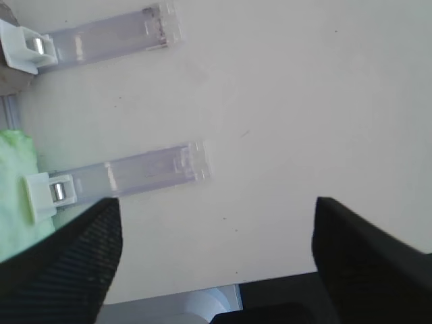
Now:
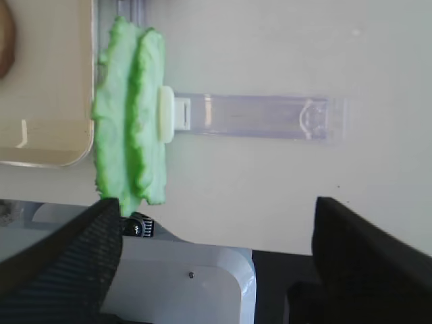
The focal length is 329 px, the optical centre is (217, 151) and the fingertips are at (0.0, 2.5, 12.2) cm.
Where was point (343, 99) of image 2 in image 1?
[202, 141]
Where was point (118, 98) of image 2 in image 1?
out of view
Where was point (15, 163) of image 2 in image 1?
out of view
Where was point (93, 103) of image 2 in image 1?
out of view
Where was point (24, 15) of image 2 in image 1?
out of view
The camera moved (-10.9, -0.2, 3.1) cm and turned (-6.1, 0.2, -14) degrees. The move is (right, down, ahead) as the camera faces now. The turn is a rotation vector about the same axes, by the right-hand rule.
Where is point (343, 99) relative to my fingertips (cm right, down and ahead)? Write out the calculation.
In image 1: (202, 141)
Lens distortion: small
Without the rotation = (202, 141) rotated by (6.1, -0.2, 14) degrees = (208, 103)
Parallax in x = 208 − 343 = -135 px
Pixels from centre = 208 − 217 = -9 px
Depth = (focal length × move right − pixels from centre × move ahead) / parallax = (329 × (-10.9) − (-9) × 3.1) / (-135) = (-3586.1 − (-27.9)) / (-135) = -3558.2 / (-135) = 26.4 cm
Right of the camera = (x − centre x) × depth / focal length = (343 − 217) × 26.4 / 329 = 10.1 cm
Down from the camera = (y − centre y) × depth / focal length = (99 − 151) × 26.4 / 329 = -4.2 cm
From the fingertips = (right, down, depth) − fingertips = (10.1, -4.2, 26.4) − (0.0, 2.5, 12.2) = (10.1, -6.7, 14.2) cm
Between the fingers? no
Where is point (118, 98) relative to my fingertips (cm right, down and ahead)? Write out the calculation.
In image 1: out of view, so can't triangulate
Depth by eye ≈ 16.5 cm
Right of the camera = (x − centre x) × depth / focal length = (118 − 217) × 16.5 / 329 = -5.0 cm
Down from the camera = (y − centre y) × depth / focal length = (98 − 151) × 16.5 / 329 = -2.7 cm
From the fingertips = (right, down, depth) − fingertips = (-5.0, -2.7, 16.5) − (0.0, 2.5, 12.2) = (-5.0, -5.2, 4.3) cm
Between the fingers? no
